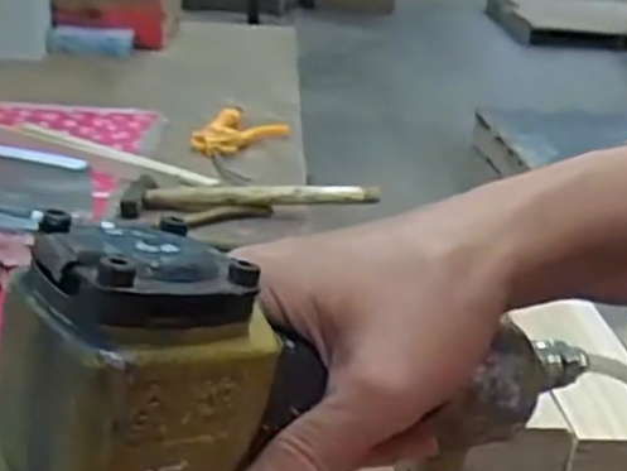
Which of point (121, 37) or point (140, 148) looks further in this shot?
point (121, 37)

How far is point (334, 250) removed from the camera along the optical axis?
27.0cm

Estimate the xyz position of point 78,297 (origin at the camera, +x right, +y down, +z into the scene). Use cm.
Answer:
(-5.5, 1.4, 20.1)

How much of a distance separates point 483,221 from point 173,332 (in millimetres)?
113

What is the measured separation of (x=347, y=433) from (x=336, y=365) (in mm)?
22

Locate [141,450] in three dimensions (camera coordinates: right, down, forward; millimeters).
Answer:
(-41, 51, 207)

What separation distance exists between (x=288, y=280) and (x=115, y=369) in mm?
79

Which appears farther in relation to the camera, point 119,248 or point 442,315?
point 442,315

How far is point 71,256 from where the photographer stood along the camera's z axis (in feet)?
0.665

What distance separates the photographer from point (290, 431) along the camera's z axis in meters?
0.249

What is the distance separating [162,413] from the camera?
0.206m

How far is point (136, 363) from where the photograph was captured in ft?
0.646

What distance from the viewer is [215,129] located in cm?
102.9

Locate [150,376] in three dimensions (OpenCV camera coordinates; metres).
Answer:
(-0.038, 0.033, 0.200)

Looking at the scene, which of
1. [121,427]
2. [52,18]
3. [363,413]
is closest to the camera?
[121,427]

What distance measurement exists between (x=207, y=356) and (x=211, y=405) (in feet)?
0.046

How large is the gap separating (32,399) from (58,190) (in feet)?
2.107

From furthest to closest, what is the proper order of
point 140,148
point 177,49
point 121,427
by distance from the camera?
1. point 177,49
2. point 140,148
3. point 121,427

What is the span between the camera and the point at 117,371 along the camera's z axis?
0.194 metres

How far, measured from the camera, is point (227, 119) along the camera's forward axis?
3.490 feet

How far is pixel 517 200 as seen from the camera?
0.909 feet

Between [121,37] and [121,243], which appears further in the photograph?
[121,37]
